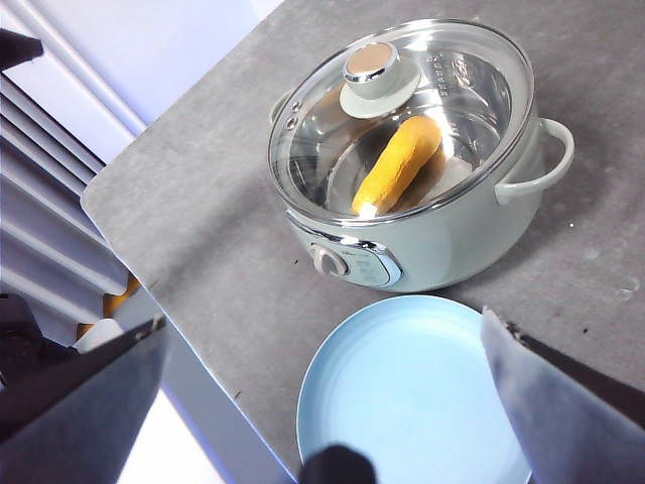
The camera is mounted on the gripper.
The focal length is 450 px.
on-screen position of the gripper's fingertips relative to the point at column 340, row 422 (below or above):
above
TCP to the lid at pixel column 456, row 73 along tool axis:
34.8 cm
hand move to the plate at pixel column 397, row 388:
right 6.0 cm / down 19.6 cm / forward 21.4 cm
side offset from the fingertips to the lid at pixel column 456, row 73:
right 12.0 cm
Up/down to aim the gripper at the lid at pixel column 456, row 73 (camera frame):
up
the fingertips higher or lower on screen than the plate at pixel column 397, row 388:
higher
